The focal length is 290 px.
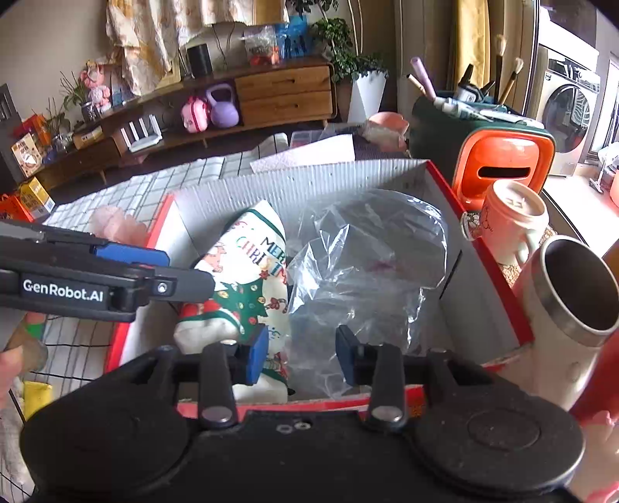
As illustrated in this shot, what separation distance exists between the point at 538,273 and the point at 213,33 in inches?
73.85

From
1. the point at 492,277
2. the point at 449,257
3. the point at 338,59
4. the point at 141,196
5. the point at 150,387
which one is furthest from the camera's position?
the point at 338,59

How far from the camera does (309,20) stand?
1.203 meters

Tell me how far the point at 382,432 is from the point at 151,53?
191.7 centimetres

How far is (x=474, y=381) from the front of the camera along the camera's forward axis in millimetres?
74

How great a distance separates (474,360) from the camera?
0.628ft

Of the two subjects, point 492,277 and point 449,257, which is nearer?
point 492,277

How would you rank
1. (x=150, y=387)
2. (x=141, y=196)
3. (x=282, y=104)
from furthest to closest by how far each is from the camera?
1. (x=282, y=104)
2. (x=141, y=196)
3. (x=150, y=387)

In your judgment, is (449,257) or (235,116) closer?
(449,257)

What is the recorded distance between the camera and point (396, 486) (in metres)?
0.040

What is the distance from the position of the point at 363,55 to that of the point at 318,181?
1.409 meters

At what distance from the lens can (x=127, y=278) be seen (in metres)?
0.105

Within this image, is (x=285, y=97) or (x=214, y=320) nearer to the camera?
(x=214, y=320)

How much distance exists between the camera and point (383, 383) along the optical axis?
0.073 m

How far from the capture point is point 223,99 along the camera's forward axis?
1.349 meters

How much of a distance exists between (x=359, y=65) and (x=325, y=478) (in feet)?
5.168

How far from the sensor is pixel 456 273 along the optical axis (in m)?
0.223

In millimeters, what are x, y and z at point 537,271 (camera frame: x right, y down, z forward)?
(144, 5, 135)

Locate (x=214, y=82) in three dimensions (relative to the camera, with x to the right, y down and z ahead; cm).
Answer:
(-47.1, -95.5, 125.6)

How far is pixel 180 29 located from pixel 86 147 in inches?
36.29

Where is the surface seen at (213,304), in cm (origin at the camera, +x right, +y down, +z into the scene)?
(-5.1, 2.3, 15.6)

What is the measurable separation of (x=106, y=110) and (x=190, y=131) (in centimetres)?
72.4

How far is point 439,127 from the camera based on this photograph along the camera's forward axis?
292mm
